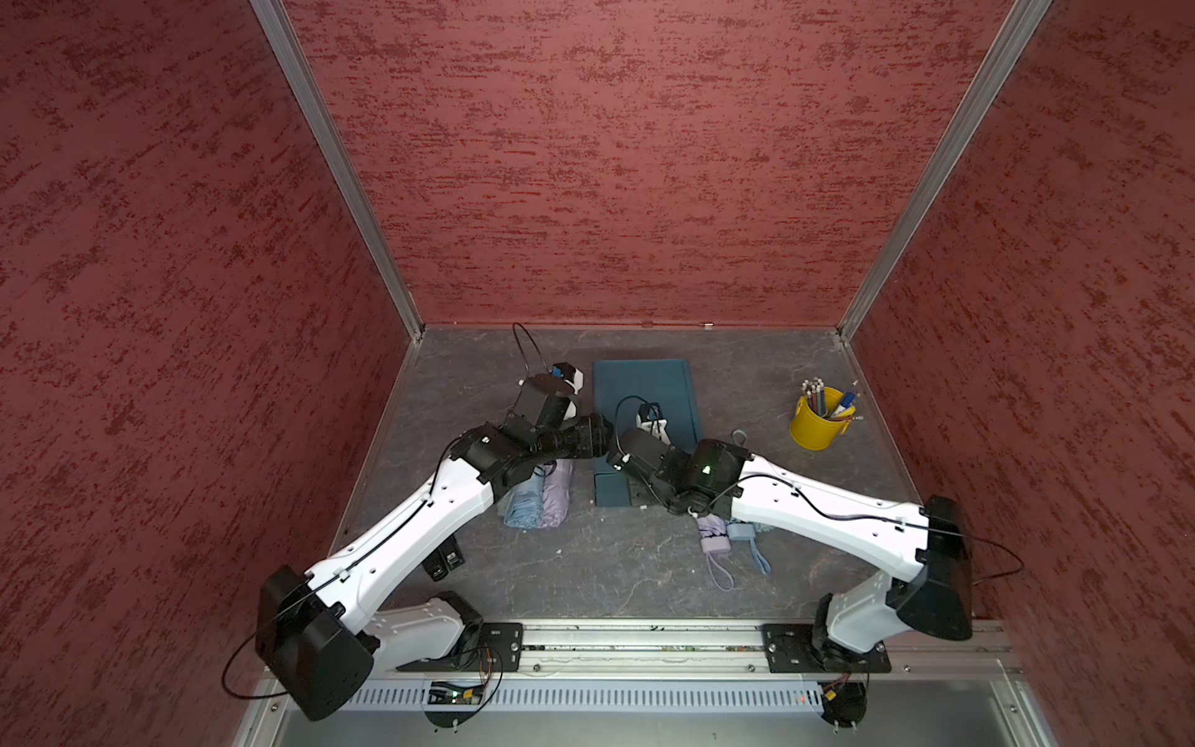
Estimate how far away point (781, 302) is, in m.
1.201
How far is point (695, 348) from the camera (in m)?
1.199
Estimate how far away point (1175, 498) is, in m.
0.542
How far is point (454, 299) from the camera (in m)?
1.203
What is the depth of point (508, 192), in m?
0.959
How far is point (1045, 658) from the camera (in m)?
0.703
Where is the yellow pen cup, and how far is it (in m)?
(809, 429), 0.949 m
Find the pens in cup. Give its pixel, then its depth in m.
(814, 388), 0.894 m
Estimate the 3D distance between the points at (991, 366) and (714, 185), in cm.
61.6
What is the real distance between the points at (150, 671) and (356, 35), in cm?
95.7
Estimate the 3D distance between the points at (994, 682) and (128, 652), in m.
1.224
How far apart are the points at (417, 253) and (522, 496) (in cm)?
64.7
